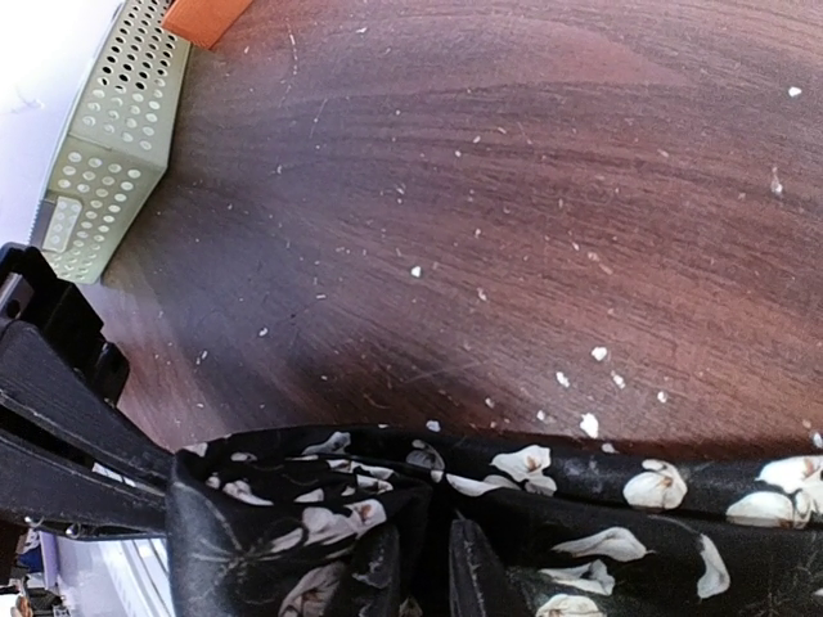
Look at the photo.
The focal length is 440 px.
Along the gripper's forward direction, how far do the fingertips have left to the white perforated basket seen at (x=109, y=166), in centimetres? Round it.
Approximately 19 cm
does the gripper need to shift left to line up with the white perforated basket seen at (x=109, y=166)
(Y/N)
Y
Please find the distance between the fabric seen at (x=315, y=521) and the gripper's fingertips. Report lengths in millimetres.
Approximately 34 mm
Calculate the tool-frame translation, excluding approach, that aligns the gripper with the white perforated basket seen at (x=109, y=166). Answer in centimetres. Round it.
Left 21 cm, then up 8 cm
